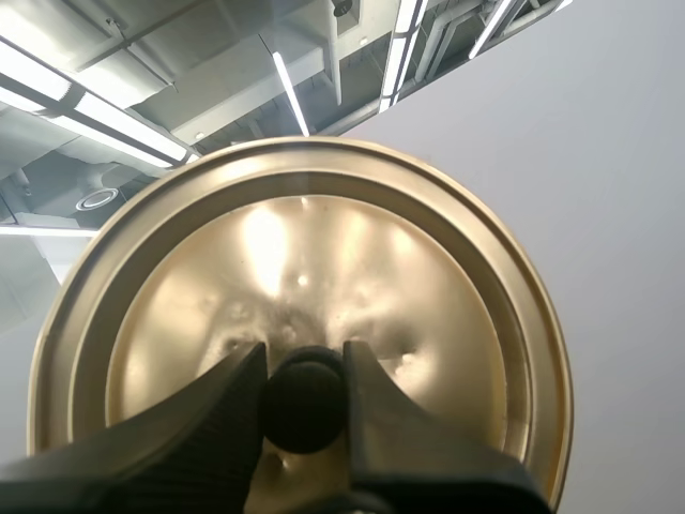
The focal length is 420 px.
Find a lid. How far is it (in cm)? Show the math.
Pixel: (289, 243)
Edge pixels: (67, 282), (561, 334)
Apparent size = √((561 - 67)² + (334 - 282)²) = 497 px
Actual size ≈ 16.2 cm
Distance from the camera = focal length · actual size / apparent size = 420 · 16.2 / 497 = 13.7 cm
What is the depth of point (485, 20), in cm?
318.4
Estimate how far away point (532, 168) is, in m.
0.392
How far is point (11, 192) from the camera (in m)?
3.187
